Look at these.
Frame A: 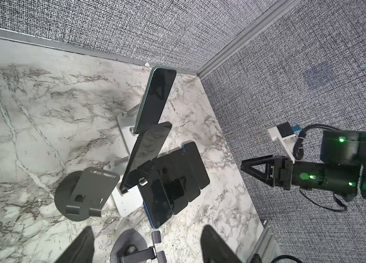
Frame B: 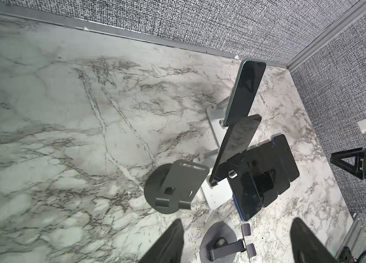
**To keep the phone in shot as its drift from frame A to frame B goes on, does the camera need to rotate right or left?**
Right

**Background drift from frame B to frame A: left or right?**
Left

